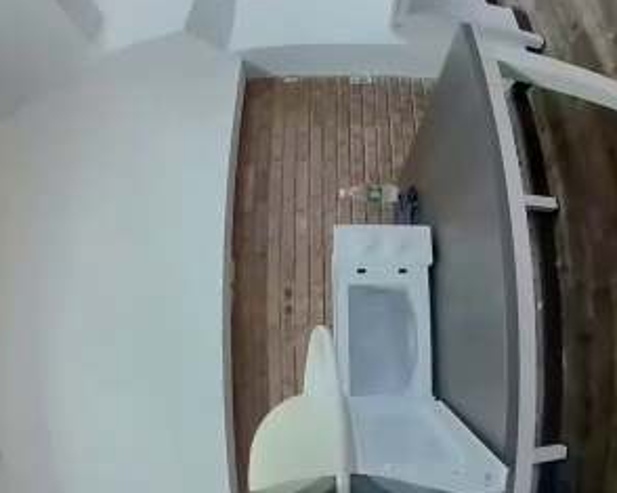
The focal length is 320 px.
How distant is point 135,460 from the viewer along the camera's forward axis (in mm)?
1040

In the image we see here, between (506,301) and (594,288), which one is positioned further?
(594,288)

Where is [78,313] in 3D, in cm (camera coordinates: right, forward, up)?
(-100.0, 122.3, -24.0)

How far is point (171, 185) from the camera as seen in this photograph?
131.2 centimetres

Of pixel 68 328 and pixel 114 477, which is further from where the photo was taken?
pixel 68 328

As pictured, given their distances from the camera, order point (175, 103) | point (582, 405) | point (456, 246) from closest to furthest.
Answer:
1. point (456, 246)
2. point (582, 405)
3. point (175, 103)

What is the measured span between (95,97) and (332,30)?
1200 mm

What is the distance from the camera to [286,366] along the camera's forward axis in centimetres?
120.4

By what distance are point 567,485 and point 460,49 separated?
5.323ft

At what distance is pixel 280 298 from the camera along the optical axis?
1278mm

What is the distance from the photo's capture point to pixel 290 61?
1.476 m

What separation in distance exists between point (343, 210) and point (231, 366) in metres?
0.791

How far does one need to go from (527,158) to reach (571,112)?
0.298m

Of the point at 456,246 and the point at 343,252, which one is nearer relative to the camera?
the point at 456,246

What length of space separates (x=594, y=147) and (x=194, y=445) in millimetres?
1957

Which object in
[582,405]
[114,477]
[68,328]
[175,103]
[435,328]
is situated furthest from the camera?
[175,103]

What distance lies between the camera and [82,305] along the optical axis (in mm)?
1229

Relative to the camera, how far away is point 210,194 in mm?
1281

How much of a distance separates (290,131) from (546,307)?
54.60 inches

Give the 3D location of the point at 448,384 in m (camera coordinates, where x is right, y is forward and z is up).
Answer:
(0.310, 0.611, -0.300)

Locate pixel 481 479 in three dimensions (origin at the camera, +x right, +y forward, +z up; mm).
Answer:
(243, 324, -321)

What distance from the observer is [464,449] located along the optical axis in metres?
0.394

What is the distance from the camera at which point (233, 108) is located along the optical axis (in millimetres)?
1379
